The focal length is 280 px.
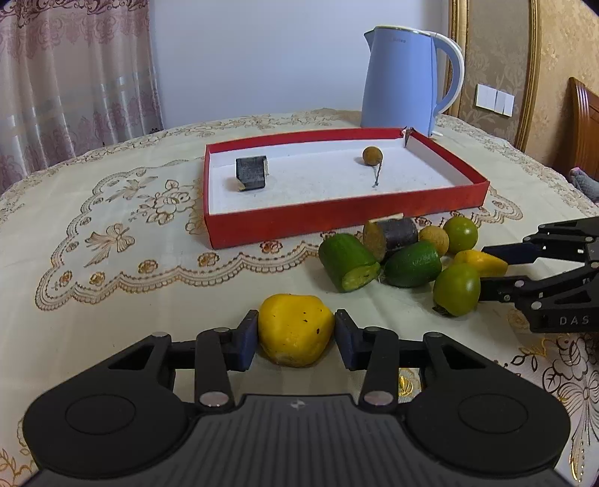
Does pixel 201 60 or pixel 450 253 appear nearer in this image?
pixel 450 253

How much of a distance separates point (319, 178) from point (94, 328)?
279mm

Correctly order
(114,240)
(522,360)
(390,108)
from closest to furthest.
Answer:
(522,360) < (114,240) < (390,108)

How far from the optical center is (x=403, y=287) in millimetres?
194

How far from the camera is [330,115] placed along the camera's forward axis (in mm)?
603

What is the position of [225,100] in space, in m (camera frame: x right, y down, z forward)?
(-0.312, -0.651, 1.075)

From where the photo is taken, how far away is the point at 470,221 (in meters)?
0.215

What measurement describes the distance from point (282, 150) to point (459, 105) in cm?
84.9

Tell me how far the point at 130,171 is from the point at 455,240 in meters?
0.446

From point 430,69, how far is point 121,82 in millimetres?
1156

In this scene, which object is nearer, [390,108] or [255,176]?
[255,176]

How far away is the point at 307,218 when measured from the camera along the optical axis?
23.2 centimetres

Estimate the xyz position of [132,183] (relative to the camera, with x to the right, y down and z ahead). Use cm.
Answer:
(-23.2, -9.2, 33.9)

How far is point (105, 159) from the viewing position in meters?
0.433

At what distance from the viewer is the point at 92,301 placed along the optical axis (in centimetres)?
17.8

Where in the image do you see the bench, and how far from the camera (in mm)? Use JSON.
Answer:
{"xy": [112, 300], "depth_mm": 181}

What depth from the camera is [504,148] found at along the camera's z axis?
0.538 meters

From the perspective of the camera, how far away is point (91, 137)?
0.758 meters
